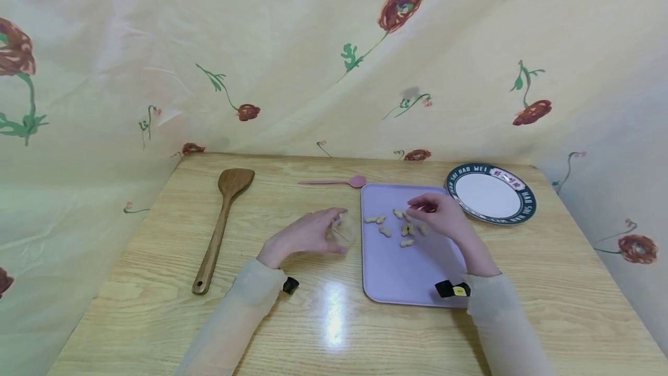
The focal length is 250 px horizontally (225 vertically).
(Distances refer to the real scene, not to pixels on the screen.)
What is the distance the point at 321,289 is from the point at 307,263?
0.210 ft

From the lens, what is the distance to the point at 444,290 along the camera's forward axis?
416mm

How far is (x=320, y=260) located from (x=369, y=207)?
0.178m

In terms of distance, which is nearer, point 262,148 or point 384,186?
point 384,186

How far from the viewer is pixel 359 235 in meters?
0.551

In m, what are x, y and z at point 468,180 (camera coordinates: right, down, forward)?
(0.363, -0.021, 0.629)

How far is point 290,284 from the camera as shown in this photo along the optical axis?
444 mm

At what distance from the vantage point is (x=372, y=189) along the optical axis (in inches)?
24.56

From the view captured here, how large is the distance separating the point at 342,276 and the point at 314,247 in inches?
4.39

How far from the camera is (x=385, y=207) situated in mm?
585

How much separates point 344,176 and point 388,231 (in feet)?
0.651

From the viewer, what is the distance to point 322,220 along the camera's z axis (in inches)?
18.12

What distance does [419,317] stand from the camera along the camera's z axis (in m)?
0.444

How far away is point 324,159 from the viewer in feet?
2.319

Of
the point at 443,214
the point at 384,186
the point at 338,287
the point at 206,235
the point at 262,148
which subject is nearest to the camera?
the point at 443,214

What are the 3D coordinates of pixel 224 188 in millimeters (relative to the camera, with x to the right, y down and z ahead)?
(-251, 2, 611)

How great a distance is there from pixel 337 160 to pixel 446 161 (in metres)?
0.304

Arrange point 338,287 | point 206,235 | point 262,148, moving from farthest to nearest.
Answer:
1. point 262,148
2. point 206,235
3. point 338,287

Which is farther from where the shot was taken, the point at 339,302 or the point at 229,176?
the point at 229,176

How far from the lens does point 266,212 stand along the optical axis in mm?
592

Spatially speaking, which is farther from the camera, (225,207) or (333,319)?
(225,207)

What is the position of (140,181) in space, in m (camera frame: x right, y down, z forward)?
(-0.411, -0.017, 0.548)

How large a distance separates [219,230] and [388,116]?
1.556 feet
